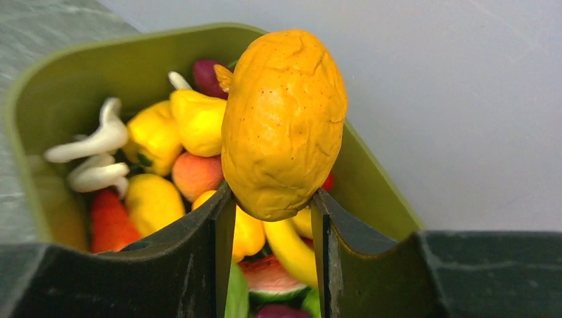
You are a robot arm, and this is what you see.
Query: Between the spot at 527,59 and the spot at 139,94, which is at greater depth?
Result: the spot at 139,94
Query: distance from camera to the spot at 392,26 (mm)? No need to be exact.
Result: roughly 303 millimetres
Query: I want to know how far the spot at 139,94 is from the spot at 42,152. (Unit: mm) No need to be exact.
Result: roughly 122 millimetres
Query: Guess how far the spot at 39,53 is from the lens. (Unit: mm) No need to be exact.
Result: roughly 424 millimetres
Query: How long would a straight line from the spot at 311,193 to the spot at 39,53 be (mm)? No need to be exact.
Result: roughly 508 millimetres
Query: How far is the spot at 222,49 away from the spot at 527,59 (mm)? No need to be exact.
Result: roughly 311 millimetres
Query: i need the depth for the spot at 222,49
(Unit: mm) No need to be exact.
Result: roughly 345 millimetres
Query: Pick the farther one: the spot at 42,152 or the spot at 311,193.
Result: the spot at 42,152
